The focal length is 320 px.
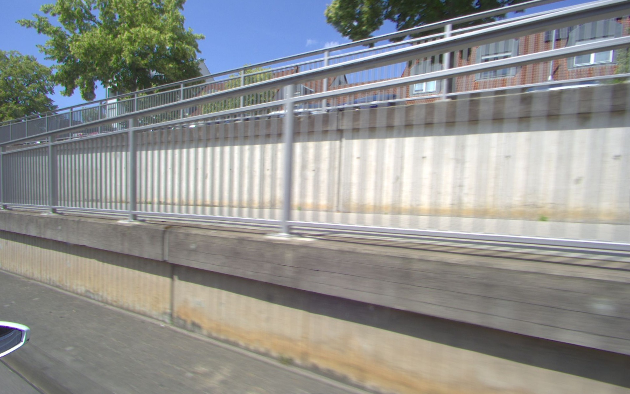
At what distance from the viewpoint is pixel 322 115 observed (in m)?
2.54

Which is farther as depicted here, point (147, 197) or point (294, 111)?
point (147, 197)

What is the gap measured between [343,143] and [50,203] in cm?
523

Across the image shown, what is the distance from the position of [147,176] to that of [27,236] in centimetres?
381

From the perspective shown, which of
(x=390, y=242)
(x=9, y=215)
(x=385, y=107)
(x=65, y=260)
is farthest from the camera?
(x=9, y=215)

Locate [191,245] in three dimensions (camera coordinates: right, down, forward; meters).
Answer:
(-1.21, 0.40, 3.15)

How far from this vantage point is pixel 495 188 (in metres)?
5.01

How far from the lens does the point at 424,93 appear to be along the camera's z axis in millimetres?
2111

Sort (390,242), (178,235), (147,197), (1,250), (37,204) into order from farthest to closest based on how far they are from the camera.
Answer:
(1,250)
(37,204)
(147,197)
(178,235)
(390,242)

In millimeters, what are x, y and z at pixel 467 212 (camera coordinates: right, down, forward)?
(2470, 152, 5225)

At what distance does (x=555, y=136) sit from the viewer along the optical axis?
459 cm

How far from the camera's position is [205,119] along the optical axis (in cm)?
324

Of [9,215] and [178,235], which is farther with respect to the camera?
[9,215]

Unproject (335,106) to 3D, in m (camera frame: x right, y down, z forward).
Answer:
(0.15, -0.71, 2.47)

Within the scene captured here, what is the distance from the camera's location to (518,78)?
1833mm

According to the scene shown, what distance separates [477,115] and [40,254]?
7534 mm

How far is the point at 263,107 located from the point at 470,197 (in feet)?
12.7

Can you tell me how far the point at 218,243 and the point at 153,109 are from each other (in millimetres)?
1823

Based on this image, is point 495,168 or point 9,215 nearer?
point 495,168

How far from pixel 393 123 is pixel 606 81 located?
4.22m

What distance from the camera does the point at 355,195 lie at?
6.27 meters

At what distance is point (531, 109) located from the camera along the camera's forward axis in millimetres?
4652

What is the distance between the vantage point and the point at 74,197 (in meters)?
4.96
